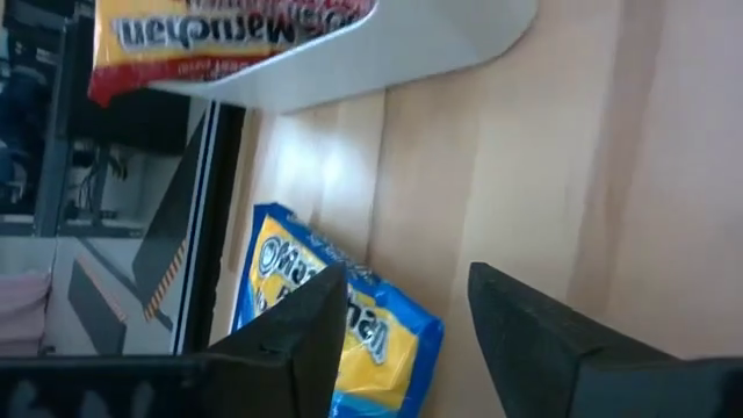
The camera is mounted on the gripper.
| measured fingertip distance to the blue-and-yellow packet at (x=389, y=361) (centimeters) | 3.8 |
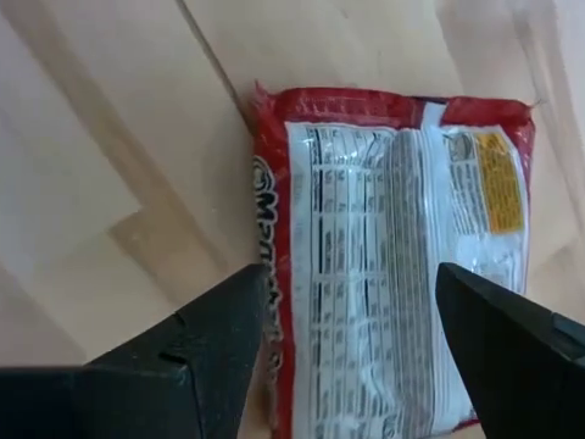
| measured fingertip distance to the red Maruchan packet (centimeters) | 3.2 |
